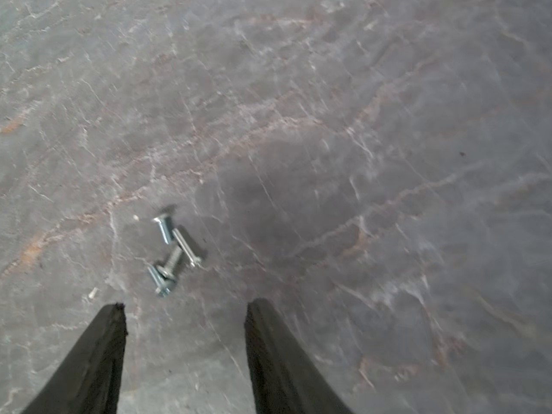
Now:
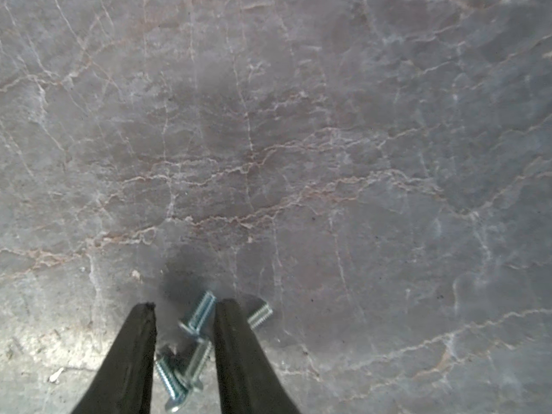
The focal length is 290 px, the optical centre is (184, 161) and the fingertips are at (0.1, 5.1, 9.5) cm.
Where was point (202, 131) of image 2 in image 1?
[165, 127]
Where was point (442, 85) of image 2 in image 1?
[302, 63]
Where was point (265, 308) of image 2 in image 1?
[217, 223]
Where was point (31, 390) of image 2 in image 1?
[78, 306]
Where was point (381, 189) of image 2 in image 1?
[279, 131]
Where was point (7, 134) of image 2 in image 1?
[69, 156]
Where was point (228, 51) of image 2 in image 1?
[175, 84]
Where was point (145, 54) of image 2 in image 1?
[133, 99]
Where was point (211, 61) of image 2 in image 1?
[167, 91]
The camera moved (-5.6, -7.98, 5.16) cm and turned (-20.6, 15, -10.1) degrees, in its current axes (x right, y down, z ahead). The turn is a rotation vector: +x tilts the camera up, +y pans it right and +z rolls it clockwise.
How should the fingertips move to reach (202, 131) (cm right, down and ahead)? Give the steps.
In image 1: (165, 127)
Lens distortion: small
Corrected for the turn = (165, 127) rotated by (20.6, -15, 10.1) degrees = (96, -5)
Parallax in y = -5 - 131 = -136 px
Pixels from centre = -5 - 161 = -166 px
Depth = (focal length * move down - pixels from centre * move ahead) / parallax = (290 * (-7.98) - (-166) * 5.16) / (-136) = (-2314.2 - (-856.56)) / (-136) = -1457.64 / (-136) = 10.7 cm
Right of the camera = (x - centre x) * depth / focal length = (202 - 184) * 10.7 / 290 = 0.7 cm
Down from the camera = (y - centre y) * depth / focal length = (131 - 161) * 10.7 / 290 = -1.1 cm
From the fingertips = (right, down, depth) - fingertips = (0.7, -1.1, 10.7) - (0.1, 5.1, 9.5) = (0.6, -6.2, 1.2) cm
Between the fingers? no
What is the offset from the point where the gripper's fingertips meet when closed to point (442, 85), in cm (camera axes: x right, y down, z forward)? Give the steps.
In image 1: (302, 63)
Lens distortion: small
Corrected for the turn = (302, 63) rotated by (20.6, -15, 10.1) degrees = (260, -40)
Parallax in x = 260 - 442 = -182 px
Pixels from centre = 260 - 184 = 76 px
Depth = (focal length * move right - pixels from centre * move ahead) / parallax = (290 * (-5.6) - 76 * 5.16) / (-182) = (-1624 - 392.16) / (-182) = -2016.16 / (-182) = 11.1 cm
Right of the camera ≈ 9.9 cm
Down from the camera ≈ -2.7 cm
From the fingertips = (right, down, depth) - fingertips = (9.9, -2.7, 11.1) - (0.1, 5.1, 9.5) = (9.8, -7.8, 1.6) cm
Between the fingers? no
